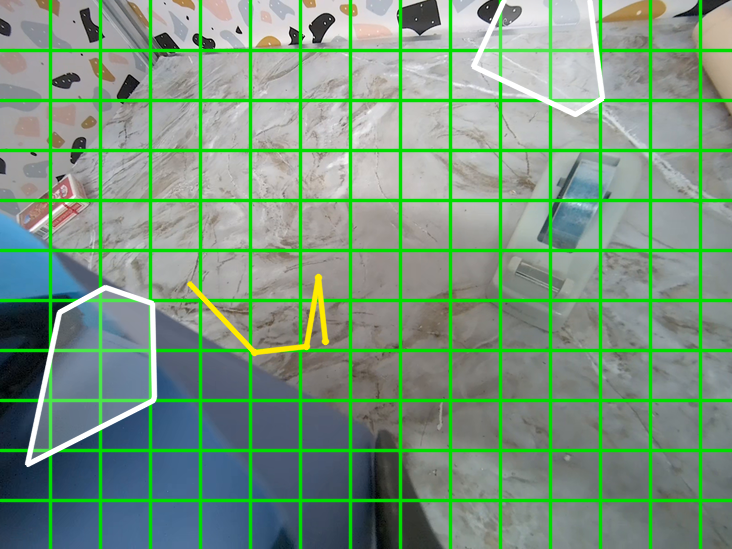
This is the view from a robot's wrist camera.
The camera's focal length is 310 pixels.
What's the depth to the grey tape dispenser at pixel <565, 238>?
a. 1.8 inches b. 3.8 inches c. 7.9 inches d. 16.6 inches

c

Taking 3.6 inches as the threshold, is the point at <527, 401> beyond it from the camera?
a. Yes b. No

a

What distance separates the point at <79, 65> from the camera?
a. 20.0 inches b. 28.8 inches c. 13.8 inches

a

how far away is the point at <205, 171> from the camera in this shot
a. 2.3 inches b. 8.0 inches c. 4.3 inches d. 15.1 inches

d

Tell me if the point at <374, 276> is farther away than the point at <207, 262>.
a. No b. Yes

a

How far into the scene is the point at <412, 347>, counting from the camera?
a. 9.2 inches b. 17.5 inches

a

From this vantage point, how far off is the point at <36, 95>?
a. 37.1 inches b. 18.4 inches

b

